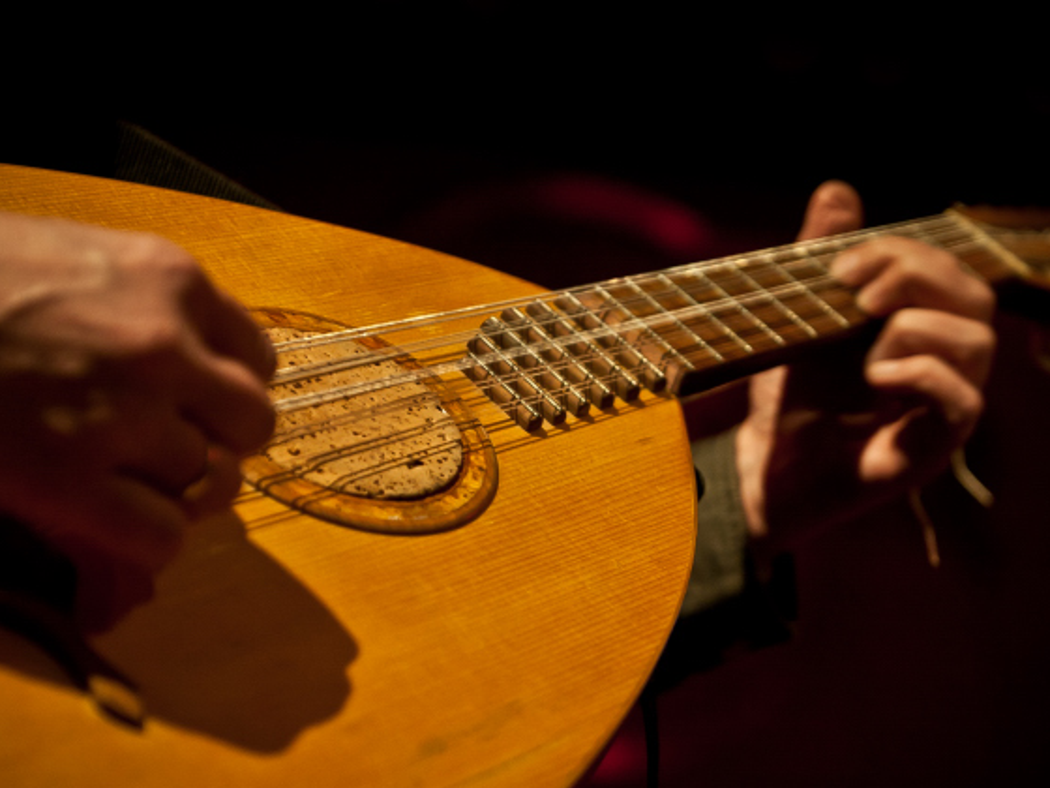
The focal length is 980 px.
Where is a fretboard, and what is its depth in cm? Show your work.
Position in the image: (689, 321)
Edges: (475, 378), (1000, 246)
Span in the image = sqrt((1000 - 475)**2 + (378 - 246)**2) = 541 px
Actual span ~ 23.3 cm
Depth = focal length * actual span / span in the image = 980 * 23.3 / 541 = 42.2 cm
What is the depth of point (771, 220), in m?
0.769
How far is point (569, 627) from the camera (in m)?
0.326
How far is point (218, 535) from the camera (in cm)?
31.2
